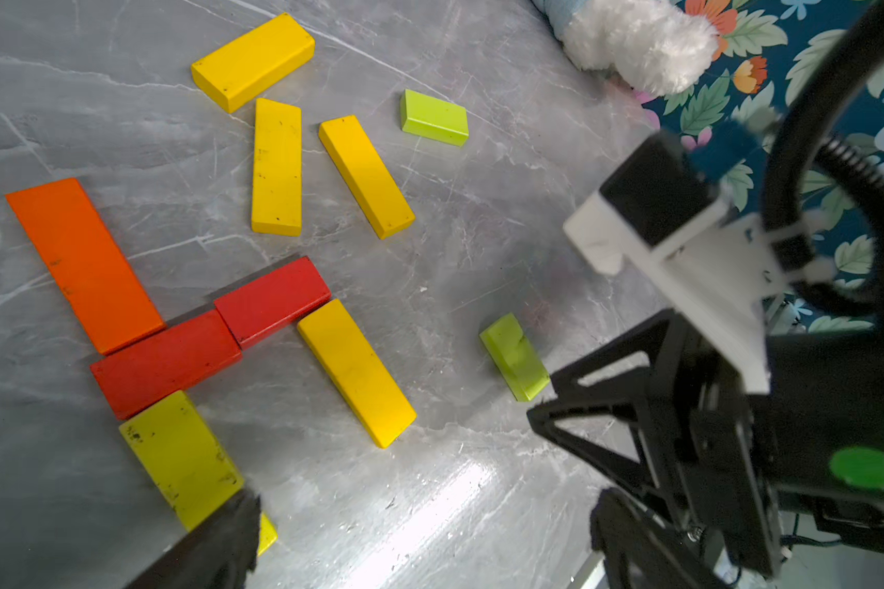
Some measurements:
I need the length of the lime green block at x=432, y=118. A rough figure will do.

0.06 meters

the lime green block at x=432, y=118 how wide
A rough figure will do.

0.03 meters

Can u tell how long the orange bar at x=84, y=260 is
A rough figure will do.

0.09 meters

